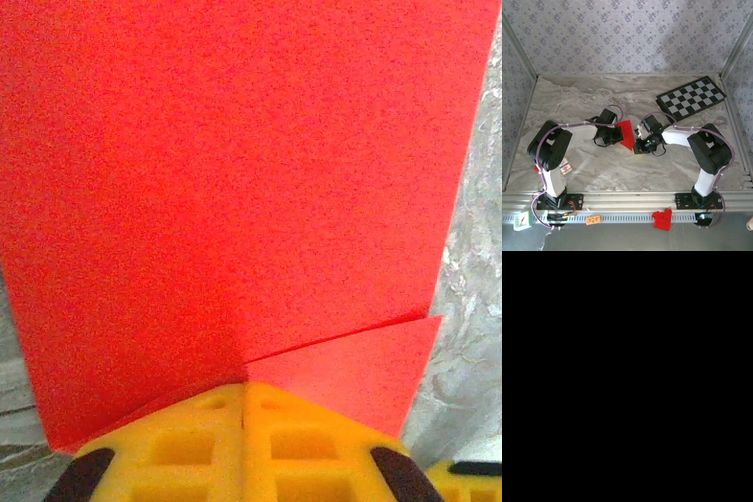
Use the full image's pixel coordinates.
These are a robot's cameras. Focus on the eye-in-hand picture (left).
Need the vertical delta between the gripper's pointing axis and the folded red paper seen at x=207, y=188 in gripper coordinates. (in m) Answer in JSON. Count down as positive.
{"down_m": -0.051}
Compute the lateral displacement of the folded red paper seen at x=207, y=188 from the center of the fingertips. (in m) Answer in JSON. Use signs: + is right.
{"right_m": -0.006}
